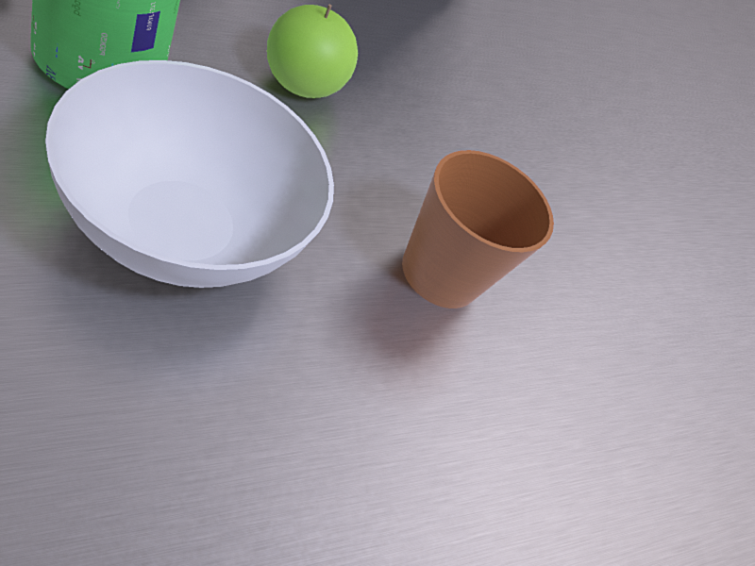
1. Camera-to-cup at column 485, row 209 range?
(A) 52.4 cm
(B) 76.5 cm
(A)
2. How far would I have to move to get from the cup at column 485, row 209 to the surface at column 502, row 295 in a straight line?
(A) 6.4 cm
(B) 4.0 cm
(A)
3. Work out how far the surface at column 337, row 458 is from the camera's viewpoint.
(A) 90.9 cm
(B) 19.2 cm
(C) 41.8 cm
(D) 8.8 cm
(C)
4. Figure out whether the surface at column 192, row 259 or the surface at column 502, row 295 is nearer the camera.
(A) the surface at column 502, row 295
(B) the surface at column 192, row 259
(B)
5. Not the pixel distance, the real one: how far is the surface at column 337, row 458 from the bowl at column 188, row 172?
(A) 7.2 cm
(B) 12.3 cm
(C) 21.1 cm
(C)
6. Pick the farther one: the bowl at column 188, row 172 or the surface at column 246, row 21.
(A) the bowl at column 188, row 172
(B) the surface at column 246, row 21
(B)
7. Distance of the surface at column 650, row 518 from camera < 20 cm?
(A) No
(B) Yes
(A)
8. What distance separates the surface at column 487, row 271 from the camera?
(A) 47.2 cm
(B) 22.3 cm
(A)
